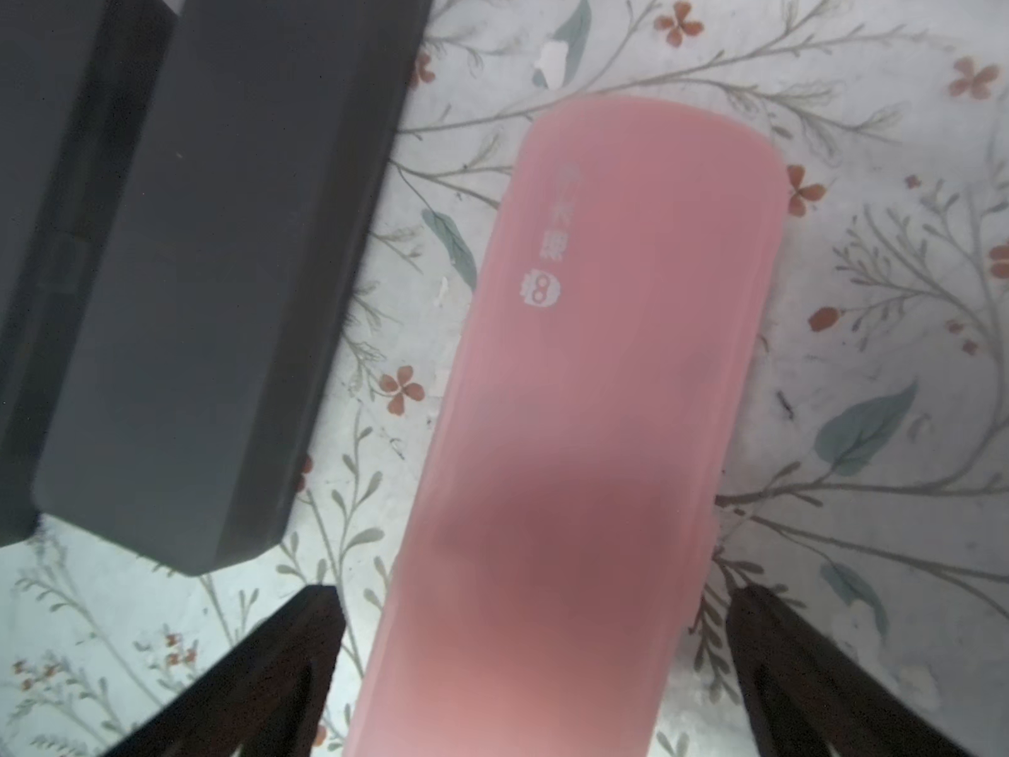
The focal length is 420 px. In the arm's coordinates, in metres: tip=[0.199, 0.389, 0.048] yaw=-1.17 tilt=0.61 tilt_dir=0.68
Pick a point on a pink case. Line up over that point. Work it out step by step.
Pink case: pixel (562, 532)
Going straight down, the gripper lands at: (549, 585)
Offset right in the image ≈ 0.004 m
Offset up in the image ≈ 0.014 m
Image right, in the arm's axes = (cos(yaw), sin(yaw)) = (cos(-1.17), sin(-1.17)) = (0.390, -0.921)
Image up, in the arm's axes = (-sin(yaw), cos(yaw)) = (0.921, 0.390)
Move = offset right × image right + offset up × image up = 0.004 × (0.390, -0.921) + 0.014 × (0.921, 0.390) = (0.014, 0.002) m
Target = tip + move = (0.199, 0.389) + (0.014, 0.002) = (0.213, 0.391) m
Length of the move = √(0.014² + 0.002²) = 0.014 m
Lined up before the move (within 0.02 m)? 0.014 < 0.02, so yes
